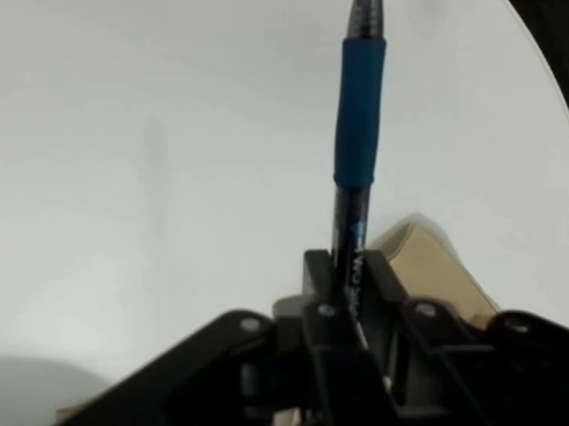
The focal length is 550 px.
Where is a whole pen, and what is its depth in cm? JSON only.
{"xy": [363, 45], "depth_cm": 13.5}
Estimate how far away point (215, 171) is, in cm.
28.1
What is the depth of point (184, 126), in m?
0.270
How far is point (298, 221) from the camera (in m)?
0.295
